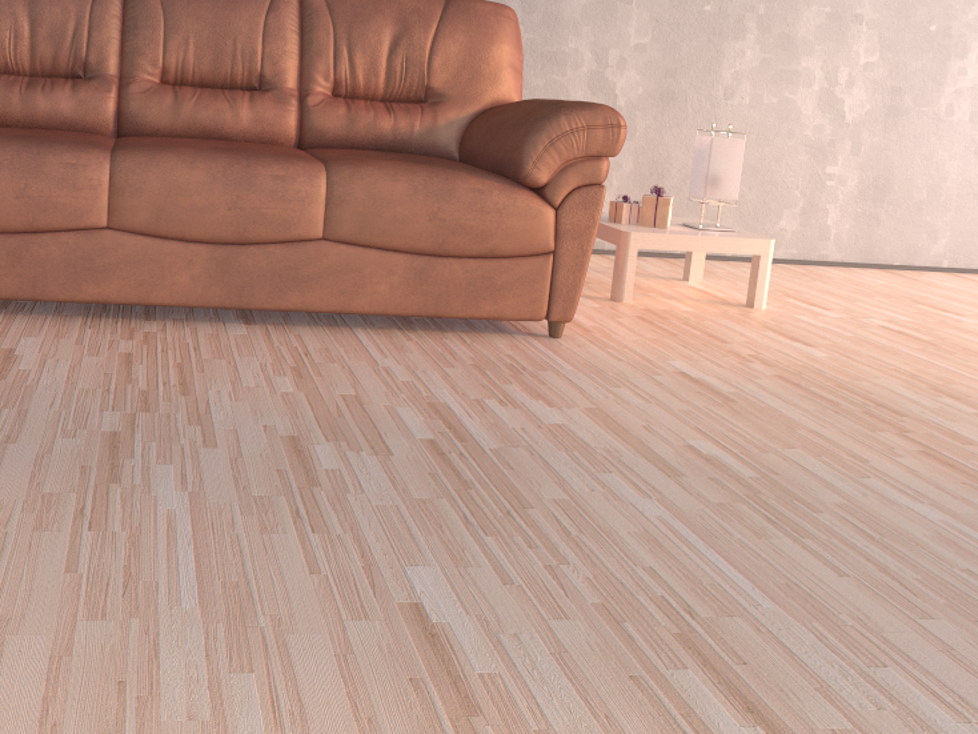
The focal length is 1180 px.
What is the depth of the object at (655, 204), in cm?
411.3
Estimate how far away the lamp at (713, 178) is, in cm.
416.2
